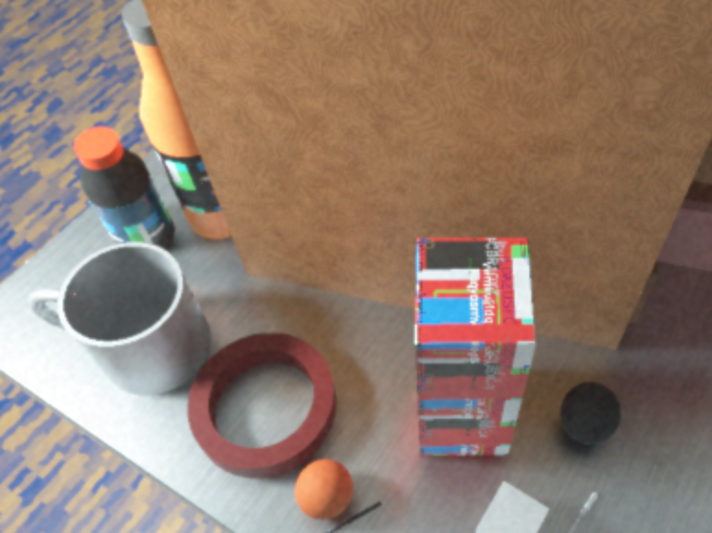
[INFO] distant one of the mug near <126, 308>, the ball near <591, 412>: mug
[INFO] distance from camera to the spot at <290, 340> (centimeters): 63.7
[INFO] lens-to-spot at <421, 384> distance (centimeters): 48.5
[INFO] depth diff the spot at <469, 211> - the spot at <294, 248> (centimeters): -11.3
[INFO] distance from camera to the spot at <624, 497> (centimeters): 57.2
